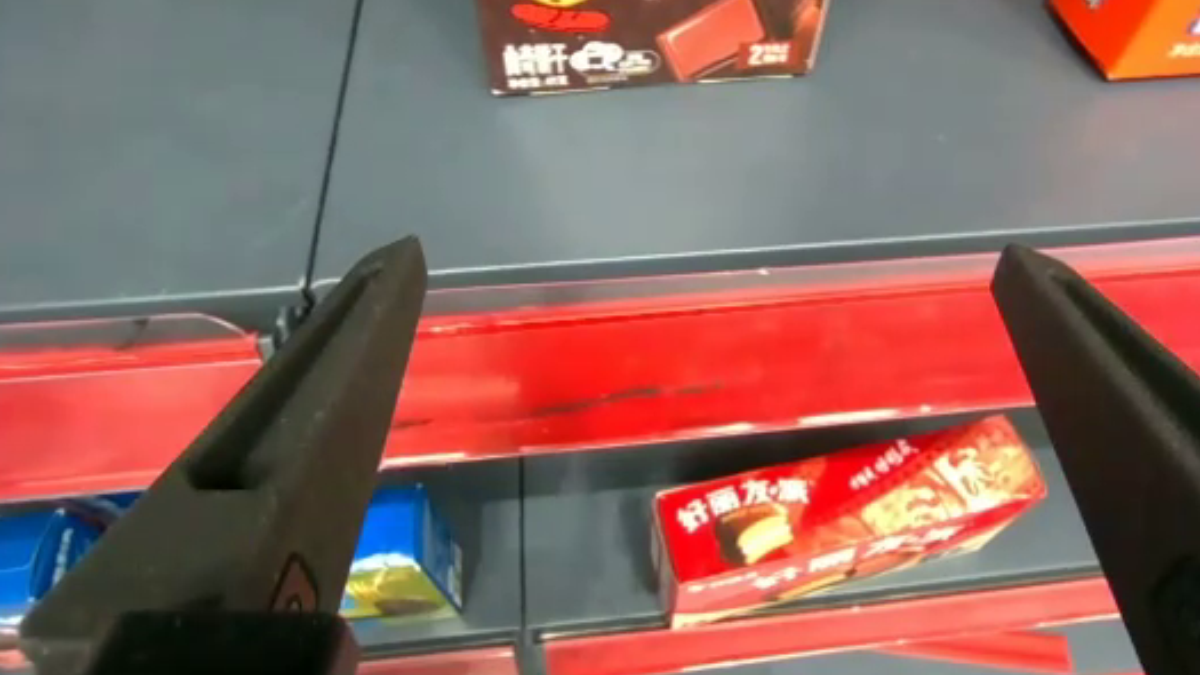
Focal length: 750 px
Question: how long is the red box near 785,529 actually, not in the image
Report lengths in inches. Reply in plain English.
Answer: Measured along its longest side, the red box near 785,529 is about 9.7 in.

Question: distance from camera to the red box near 785,529 in inches? Reply in plain English.
Answer: In this image, the depth of the red box near 785,529 is roughly 17.7 in.

